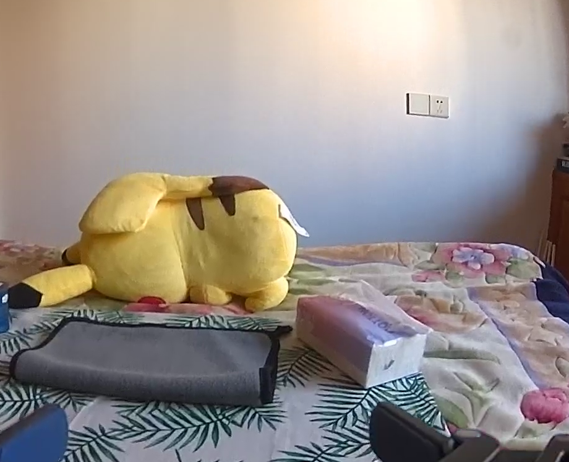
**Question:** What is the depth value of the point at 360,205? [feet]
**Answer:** 5.9

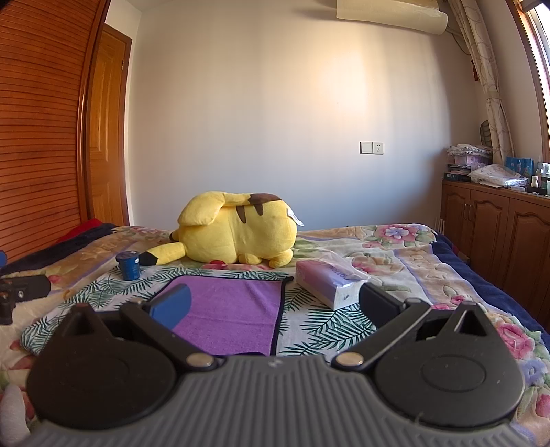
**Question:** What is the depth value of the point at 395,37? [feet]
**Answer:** 4.7

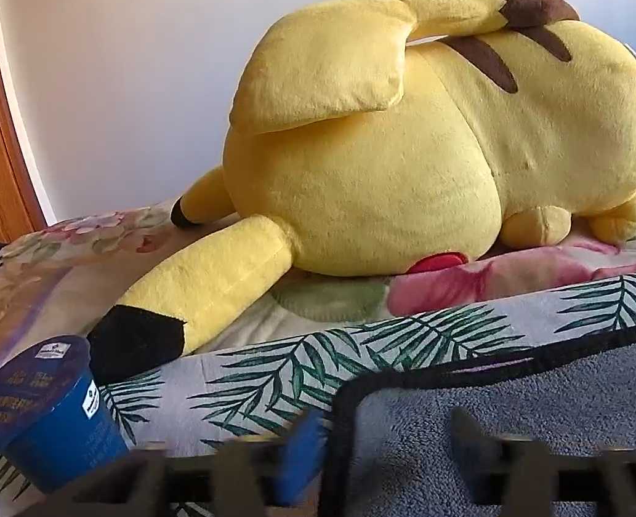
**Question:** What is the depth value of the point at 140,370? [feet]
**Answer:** 0.9

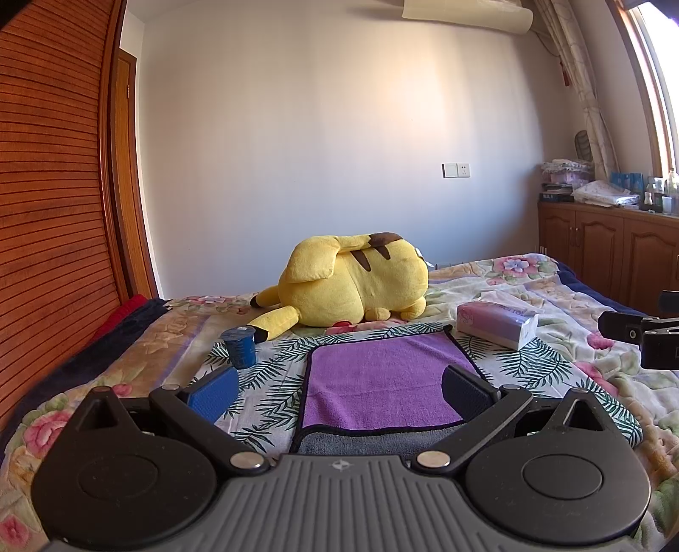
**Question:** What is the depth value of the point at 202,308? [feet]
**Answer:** 3.1

